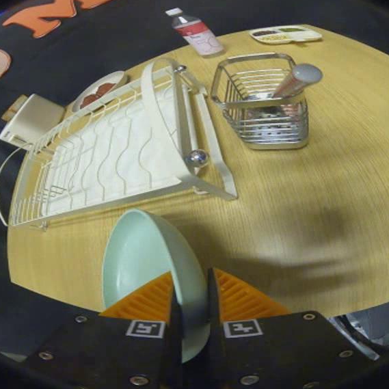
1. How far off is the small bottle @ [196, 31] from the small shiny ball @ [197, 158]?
Around 34.5 centimetres.
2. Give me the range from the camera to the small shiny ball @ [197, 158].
Around 17.0 centimetres.
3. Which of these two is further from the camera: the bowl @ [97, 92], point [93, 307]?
The bowl @ [97, 92] is deeper.
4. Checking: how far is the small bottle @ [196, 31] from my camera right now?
About 31.0 centimetres.
